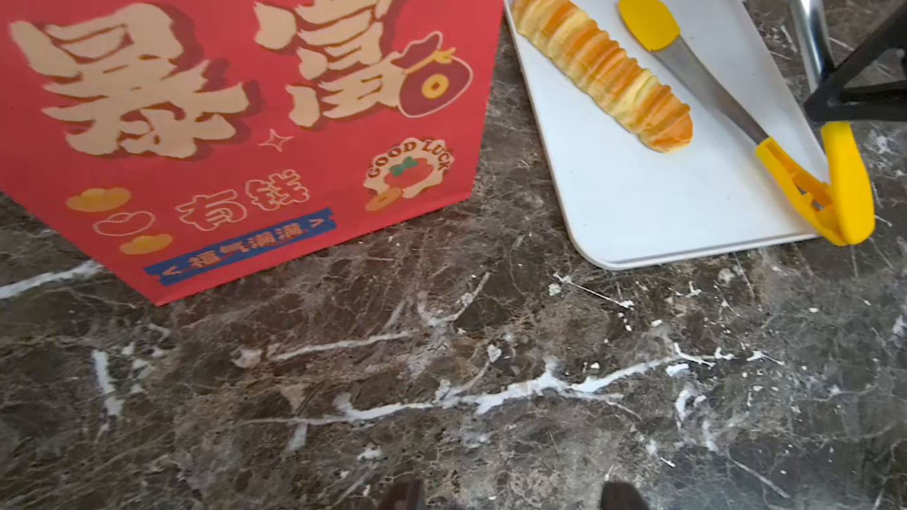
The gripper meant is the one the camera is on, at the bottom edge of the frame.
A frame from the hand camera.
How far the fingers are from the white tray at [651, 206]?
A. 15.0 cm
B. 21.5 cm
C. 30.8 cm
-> C. 30.8 cm
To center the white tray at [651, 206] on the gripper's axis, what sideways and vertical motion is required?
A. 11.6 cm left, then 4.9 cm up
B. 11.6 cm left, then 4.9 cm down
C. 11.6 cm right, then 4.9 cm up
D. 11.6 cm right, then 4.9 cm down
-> D. 11.6 cm right, then 4.9 cm down
